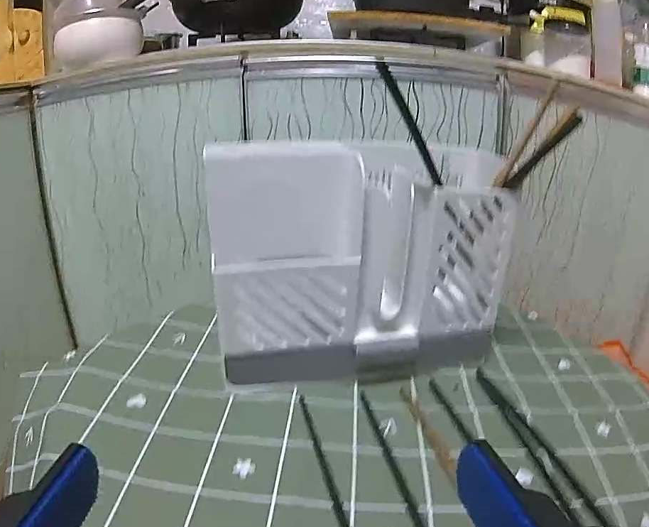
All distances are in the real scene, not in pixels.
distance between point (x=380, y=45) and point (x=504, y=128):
0.251 meters
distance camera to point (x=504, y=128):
0.697 meters
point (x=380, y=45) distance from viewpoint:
0.676 meters
